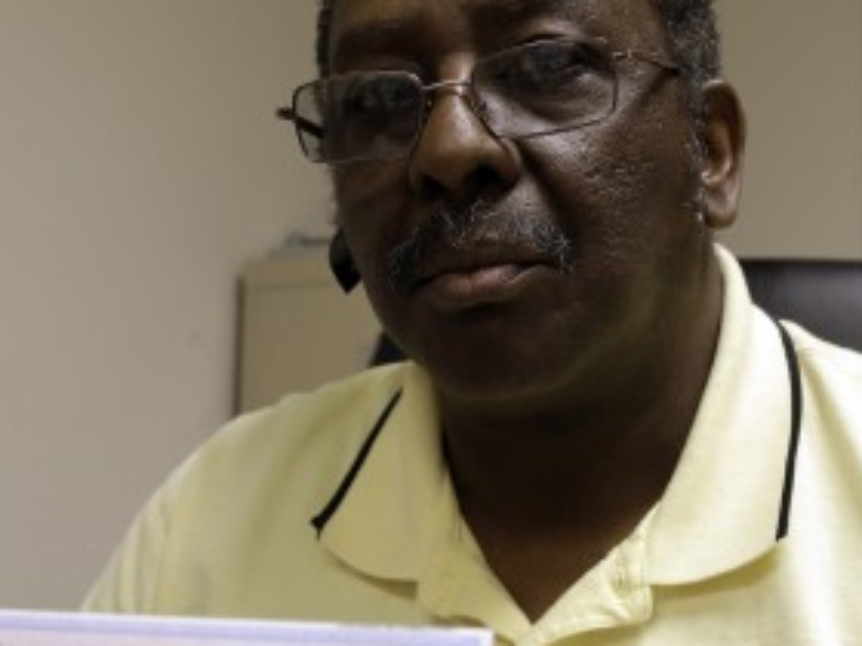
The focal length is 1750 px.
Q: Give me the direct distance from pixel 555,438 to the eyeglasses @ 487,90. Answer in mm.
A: Around 139 millimetres.
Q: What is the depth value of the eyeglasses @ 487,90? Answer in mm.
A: Around 658 millimetres.
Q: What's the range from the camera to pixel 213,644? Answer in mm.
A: Around 487 millimetres.
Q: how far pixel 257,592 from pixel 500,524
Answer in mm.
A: Around 108 millimetres.
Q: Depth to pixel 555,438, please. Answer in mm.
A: Around 698 millimetres.
